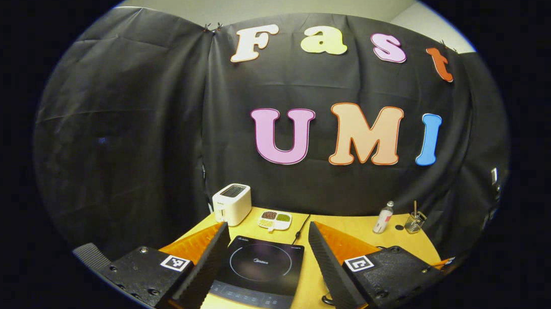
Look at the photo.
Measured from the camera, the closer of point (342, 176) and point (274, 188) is point (342, 176).
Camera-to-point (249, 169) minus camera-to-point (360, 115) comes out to twenty-five centimetres.
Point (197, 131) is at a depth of eighty-five centimetres.
